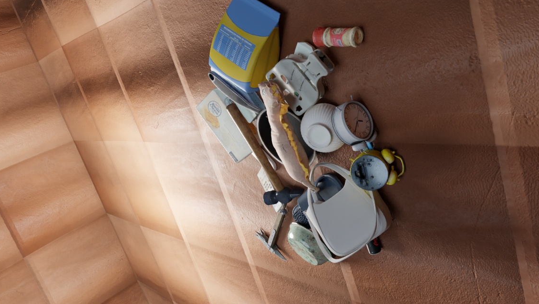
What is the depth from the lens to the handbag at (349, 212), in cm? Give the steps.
Opposite edges: (316, 164), (366, 246)
Actual span parallel to the image plane: about 23.1 cm
Span in pixels = sqrt((366 - 316)^2 + (246 - 164)^2) = 96 px
Focal length: about 440 px
Depth = focal length * actual span / span in pixels = 440 * 23.1 / 96 = 105.9 cm
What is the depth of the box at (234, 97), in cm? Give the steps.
Opposite edges: (210, 71), (255, 119)
Actual span parallel to the image plane: about 18.4 cm
Span in pixels = sqrt((255 - 210)^2 + (119 - 71)^2) = 66 px
Depth = focal length * actual span / span in pixels = 440 * 18.4 / 66 = 122.7 cm
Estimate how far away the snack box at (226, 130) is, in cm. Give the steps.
Opposite edges: (209, 93), (252, 152)
Actual span parallel to the image plane: about 21.3 cm
Span in pixels = sqrt((252 - 209)^2 + (152 - 93)^2) = 73 px
Depth = focal length * actual span / span in pixels = 440 * 21.3 / 73 = 128.4 cm
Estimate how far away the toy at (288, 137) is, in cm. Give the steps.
Opposite edges: (265, 81), (304, 185)
Actual span parallel to the image plane: about 25.9 cm
Span in pixels = sqrt((304 - 265)^2 + (185 - 81)^2) = 111 px
Depth = focal length * actual span / span in pixels = 440 * 25.9 / 111 = 102.7 cm
